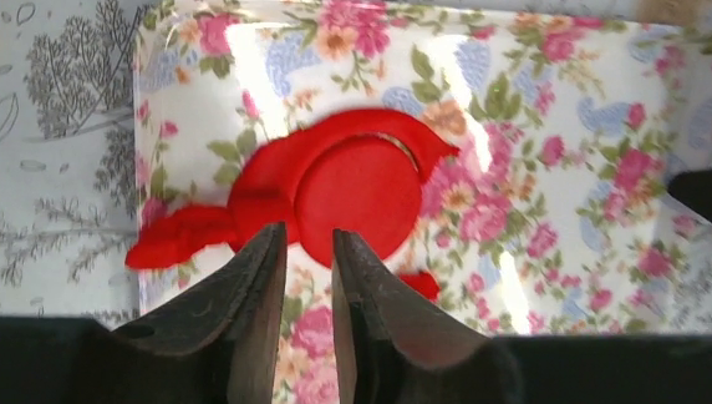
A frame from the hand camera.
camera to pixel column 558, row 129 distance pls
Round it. Close to 28 cm.
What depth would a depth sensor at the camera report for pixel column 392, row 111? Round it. Looks like 24 cm.
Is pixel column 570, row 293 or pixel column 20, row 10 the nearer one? It looks like pixel column 20, row 10 is nearer.
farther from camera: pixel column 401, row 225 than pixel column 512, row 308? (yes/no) no
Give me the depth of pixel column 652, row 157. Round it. Estimated at 31 cm.
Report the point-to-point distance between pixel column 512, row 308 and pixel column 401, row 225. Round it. It's about 10 cm.
